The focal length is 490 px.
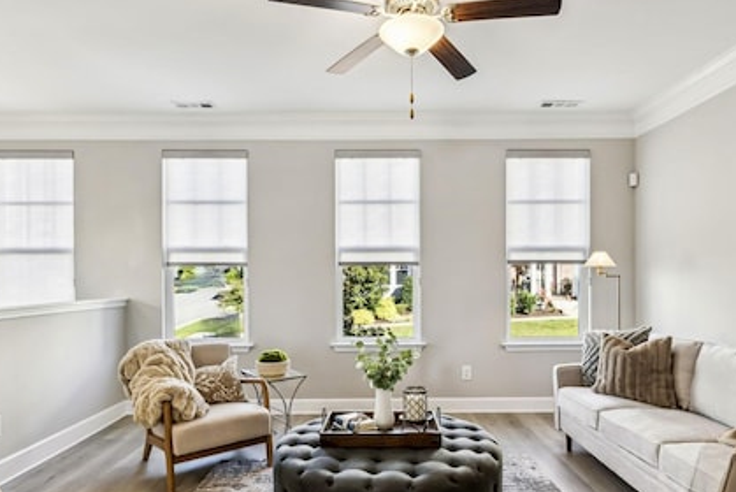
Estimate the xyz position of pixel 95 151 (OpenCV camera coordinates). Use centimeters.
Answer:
(-259, -87, 486)

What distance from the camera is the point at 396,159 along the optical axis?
190 inches

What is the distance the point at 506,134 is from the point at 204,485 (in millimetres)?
3953

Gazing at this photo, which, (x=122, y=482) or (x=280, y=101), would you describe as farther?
(x=280, y=101)

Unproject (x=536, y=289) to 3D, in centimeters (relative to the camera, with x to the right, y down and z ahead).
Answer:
(167, 44, 480)

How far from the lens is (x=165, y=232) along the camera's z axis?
4835mm

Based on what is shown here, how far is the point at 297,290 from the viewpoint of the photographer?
4.75m

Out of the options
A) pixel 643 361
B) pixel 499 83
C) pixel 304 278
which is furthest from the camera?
pixel 304 278

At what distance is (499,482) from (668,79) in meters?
3.39

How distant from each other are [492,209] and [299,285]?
6.58 feet

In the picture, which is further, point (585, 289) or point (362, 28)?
point (585, 289)

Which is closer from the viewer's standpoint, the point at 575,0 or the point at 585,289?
the point at 575,0

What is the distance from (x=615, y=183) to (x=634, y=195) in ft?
0.72

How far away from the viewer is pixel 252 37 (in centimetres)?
330

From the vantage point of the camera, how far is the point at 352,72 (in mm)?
3810

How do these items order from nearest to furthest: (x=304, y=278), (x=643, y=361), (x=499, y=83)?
(x=643, y=361), (x=499, y=83), (x=304, y=278)

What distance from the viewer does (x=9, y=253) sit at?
4.85 meters

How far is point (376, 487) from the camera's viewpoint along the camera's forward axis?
6.94ft

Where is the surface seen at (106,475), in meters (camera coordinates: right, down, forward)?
(-1.79, 1.58, 3.30)

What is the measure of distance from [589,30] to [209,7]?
2289 mm

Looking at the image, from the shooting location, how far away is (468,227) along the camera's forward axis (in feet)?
15.7

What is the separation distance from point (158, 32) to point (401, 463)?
9.66ft

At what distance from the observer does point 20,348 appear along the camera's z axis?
11.4 feet
